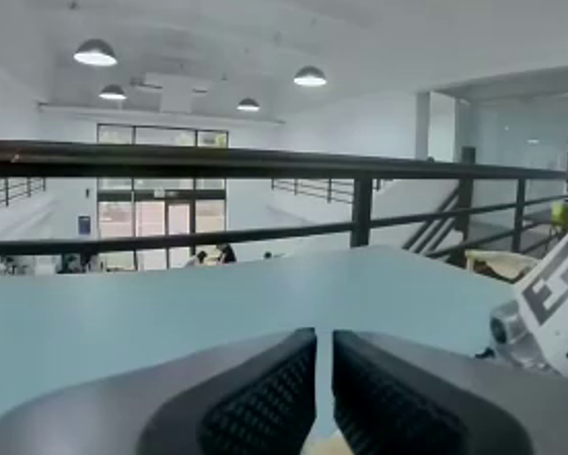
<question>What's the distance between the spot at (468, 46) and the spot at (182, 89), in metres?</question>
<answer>5.327 metres</answer>
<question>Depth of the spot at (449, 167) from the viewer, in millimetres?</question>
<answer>1267 millimetres</answer>
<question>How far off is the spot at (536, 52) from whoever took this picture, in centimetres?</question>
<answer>249.3 centimetres</answer>
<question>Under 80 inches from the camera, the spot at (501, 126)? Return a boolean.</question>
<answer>false</answer>
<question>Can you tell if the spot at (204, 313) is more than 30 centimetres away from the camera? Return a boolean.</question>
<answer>true</answer>
